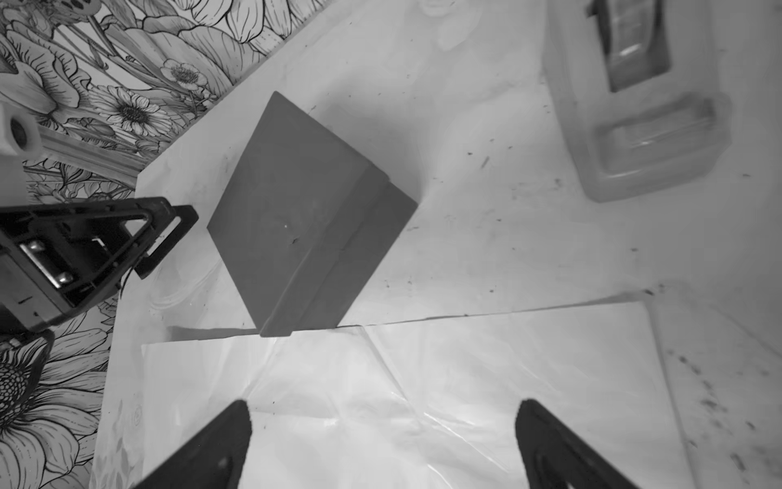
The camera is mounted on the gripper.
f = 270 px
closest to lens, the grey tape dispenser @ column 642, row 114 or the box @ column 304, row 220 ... The grey tape dispenser
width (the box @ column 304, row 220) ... 14.6 cm
